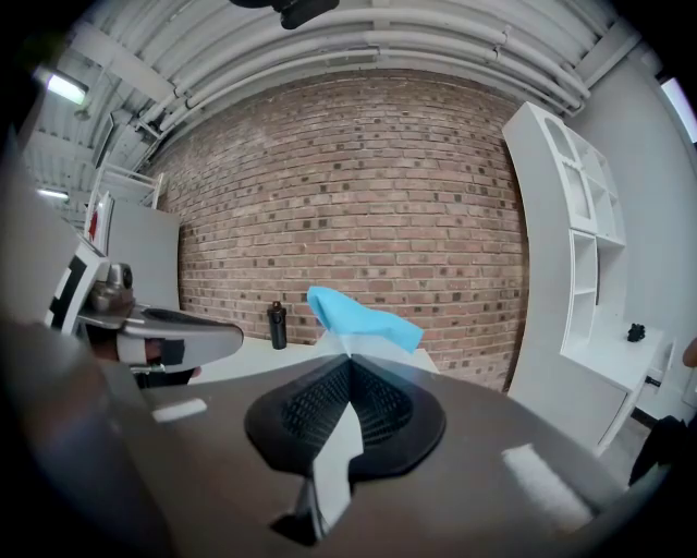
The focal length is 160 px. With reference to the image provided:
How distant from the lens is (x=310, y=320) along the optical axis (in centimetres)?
75.1

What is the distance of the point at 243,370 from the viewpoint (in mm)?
485

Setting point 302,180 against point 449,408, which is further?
point 302,180

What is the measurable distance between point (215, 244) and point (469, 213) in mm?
1389

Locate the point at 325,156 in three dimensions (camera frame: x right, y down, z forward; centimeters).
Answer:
(-13.6, -59.6, 71.3)

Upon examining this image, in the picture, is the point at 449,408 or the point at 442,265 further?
the point at 442,265

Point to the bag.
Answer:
[358,317]

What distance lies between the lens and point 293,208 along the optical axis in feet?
2.430

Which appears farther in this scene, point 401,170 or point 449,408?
point 401,170

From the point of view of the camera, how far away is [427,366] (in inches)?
20.46

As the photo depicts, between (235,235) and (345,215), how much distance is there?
0.623 metres

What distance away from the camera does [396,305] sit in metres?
0.704

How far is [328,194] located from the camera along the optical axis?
719mm

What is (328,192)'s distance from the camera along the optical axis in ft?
2.358

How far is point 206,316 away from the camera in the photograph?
83.7cm

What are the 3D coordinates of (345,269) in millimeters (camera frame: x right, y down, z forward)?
(-29, -24, 724)

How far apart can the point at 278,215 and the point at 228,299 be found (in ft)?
1.835

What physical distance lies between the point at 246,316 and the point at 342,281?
1.885ft
